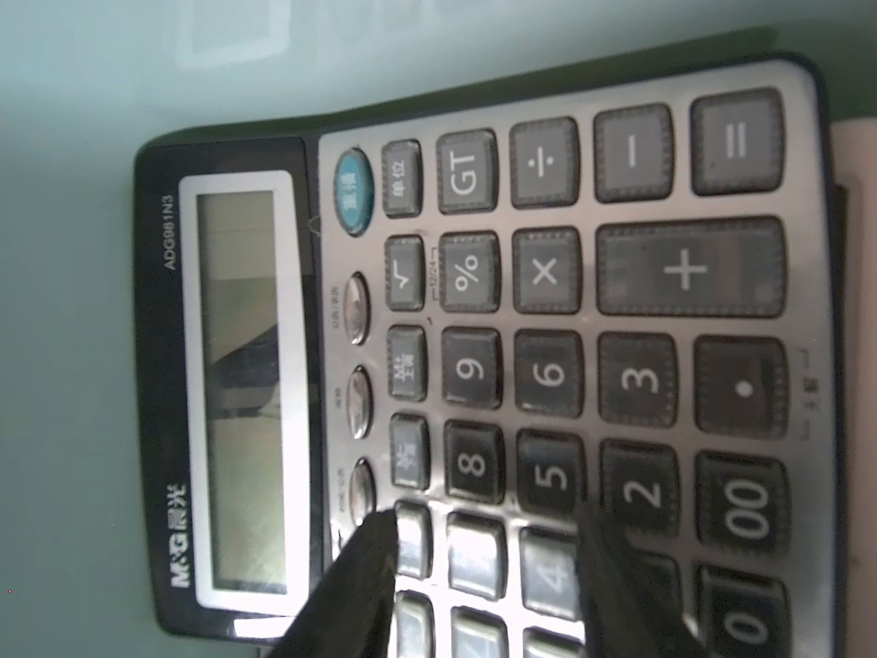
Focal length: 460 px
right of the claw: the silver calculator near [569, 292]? yes
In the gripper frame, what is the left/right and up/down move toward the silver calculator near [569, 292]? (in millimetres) right 16 millimetres, up 40 millimetres
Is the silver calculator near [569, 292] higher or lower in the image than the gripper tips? higher
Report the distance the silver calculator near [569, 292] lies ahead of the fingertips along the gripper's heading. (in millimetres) 24 millimetres
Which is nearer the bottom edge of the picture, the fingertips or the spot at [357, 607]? the spot at [357, 607]
